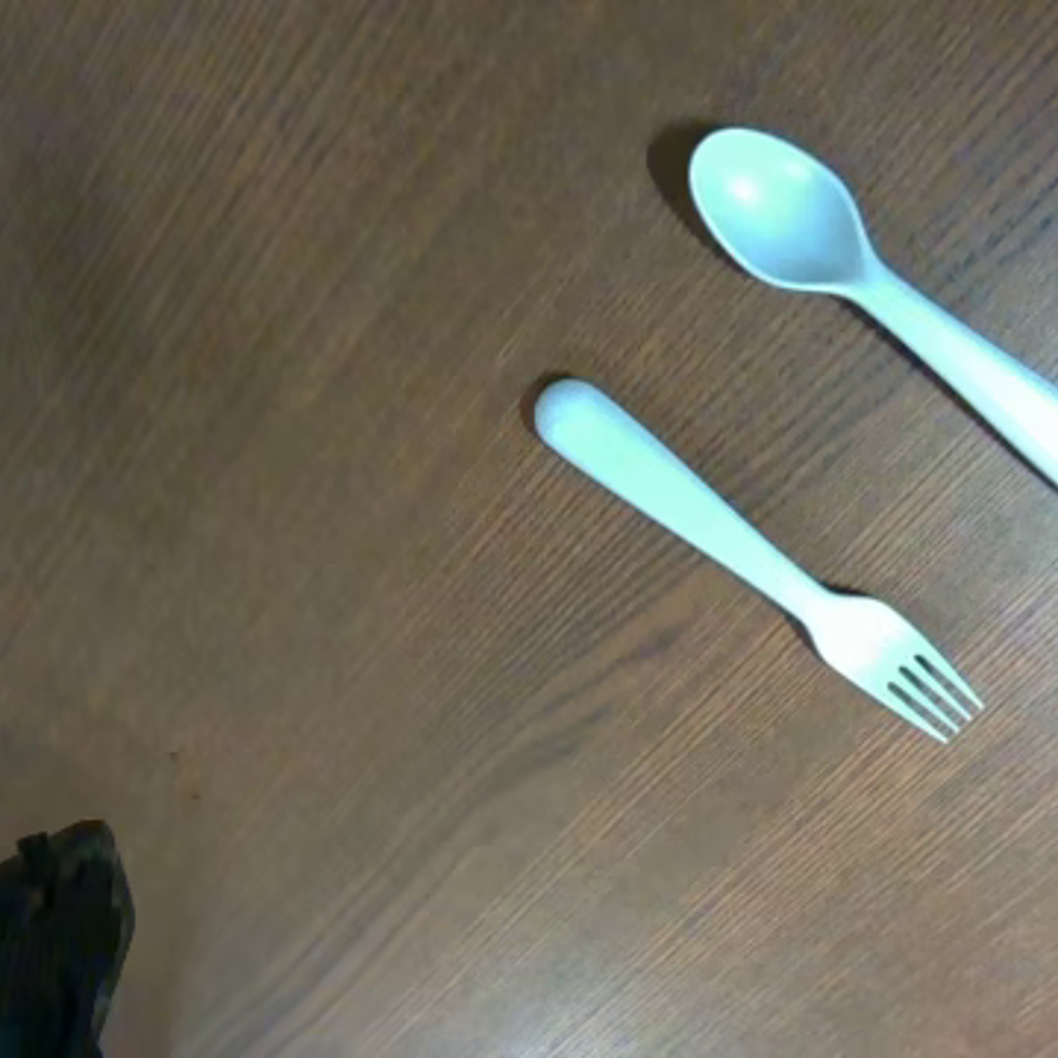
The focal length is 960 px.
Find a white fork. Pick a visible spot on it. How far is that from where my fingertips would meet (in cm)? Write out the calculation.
Where the fingertips would meet: pixel (583, 875), depth ≈ 9.5 cm
White fork: pixel (865, 636), depth ≈ 29.2 cm
Ahead = object depth − fingertip depth = 29.2 − 9.5 = 19.7 cm
Right of the fingertips ≈ 8.6 cm
Down from the fingertips ≈ -0.1 cm
Straight-line distance = √(ahead² + right² + down²) = √(19.7² + 8.6² + (-0.1)²) = 21.5 cm
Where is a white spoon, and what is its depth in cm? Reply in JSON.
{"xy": [774, 201], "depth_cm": 25.7}
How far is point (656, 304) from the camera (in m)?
0.28
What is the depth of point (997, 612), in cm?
29.1
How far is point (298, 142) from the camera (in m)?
0.27
